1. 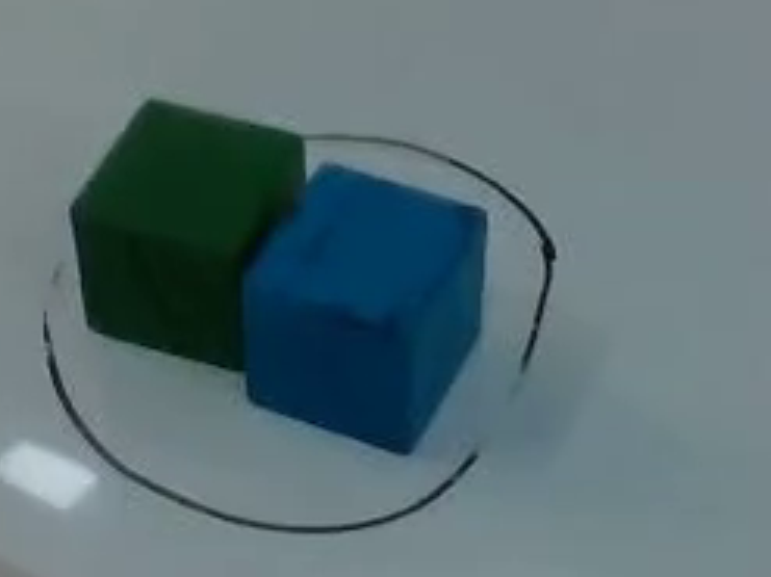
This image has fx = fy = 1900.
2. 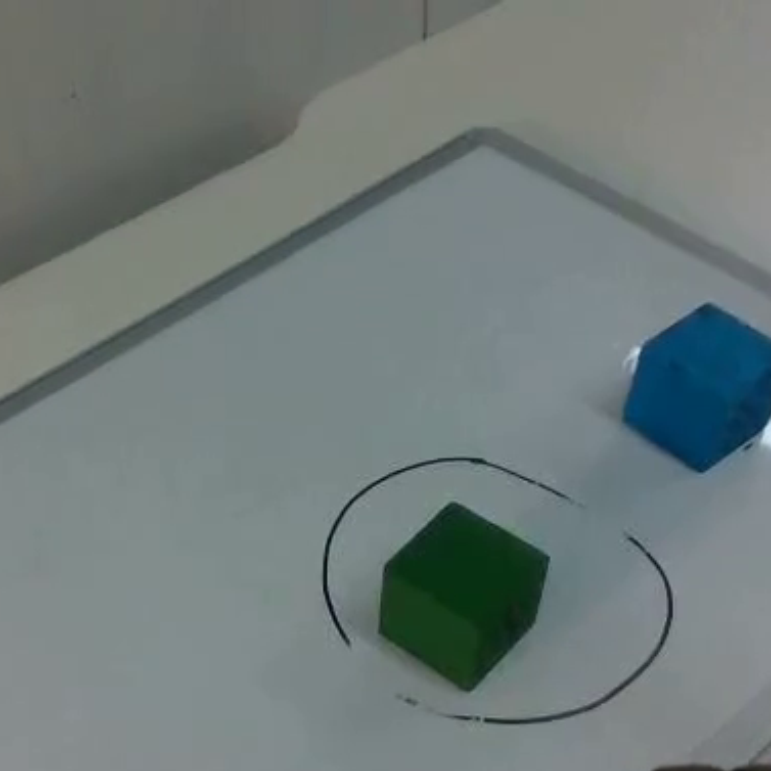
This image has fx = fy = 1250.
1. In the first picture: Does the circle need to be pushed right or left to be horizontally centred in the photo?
right
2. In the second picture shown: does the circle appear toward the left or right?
right
